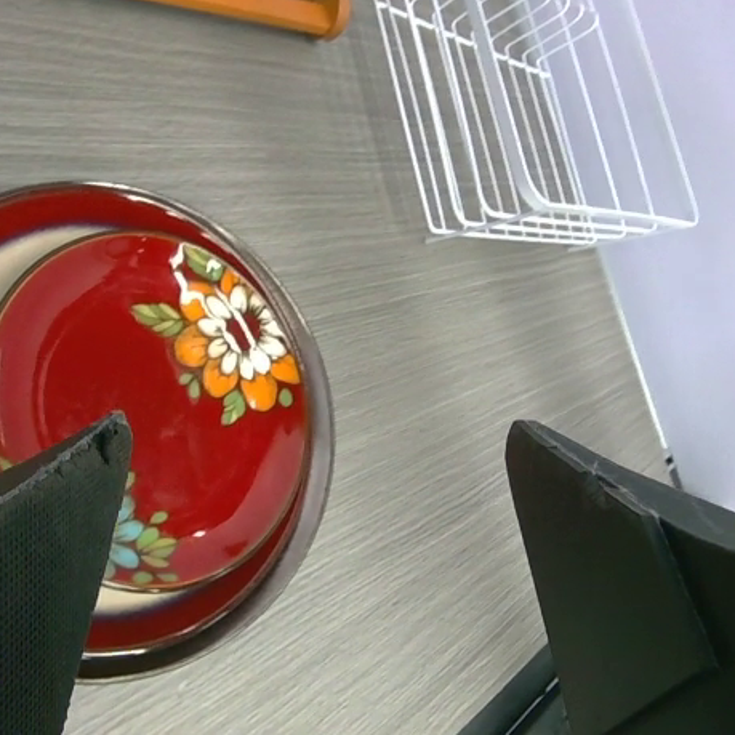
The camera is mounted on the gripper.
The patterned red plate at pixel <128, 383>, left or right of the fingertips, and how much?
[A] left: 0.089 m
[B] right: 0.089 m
[A] left: 0.089 m
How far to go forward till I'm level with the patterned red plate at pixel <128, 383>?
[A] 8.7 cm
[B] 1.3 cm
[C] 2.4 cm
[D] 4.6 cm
[A] 8.7 cm
